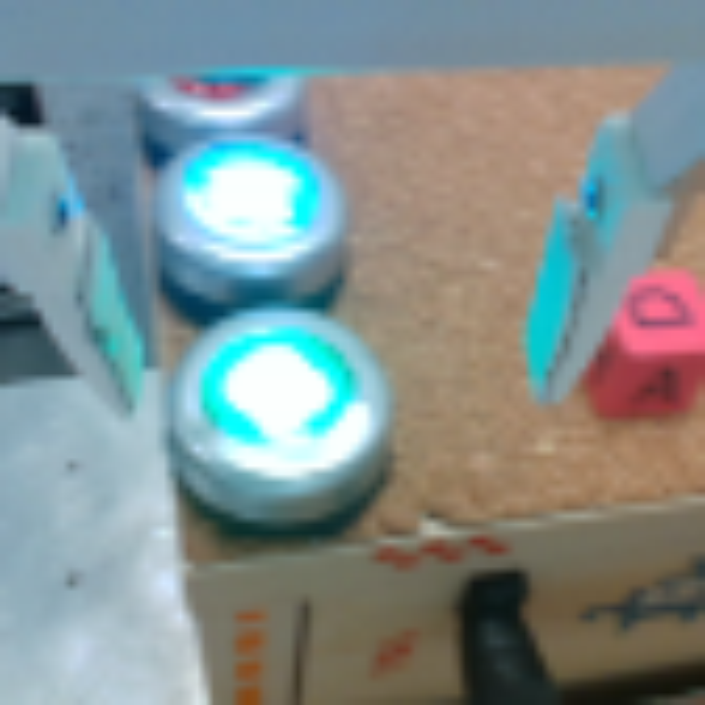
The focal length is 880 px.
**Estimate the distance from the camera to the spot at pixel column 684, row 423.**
~0.312 m

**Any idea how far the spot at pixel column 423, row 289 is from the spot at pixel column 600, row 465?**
~0.094 m

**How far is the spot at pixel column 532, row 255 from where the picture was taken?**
~0.355 m

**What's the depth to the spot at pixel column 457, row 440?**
~0.299 m

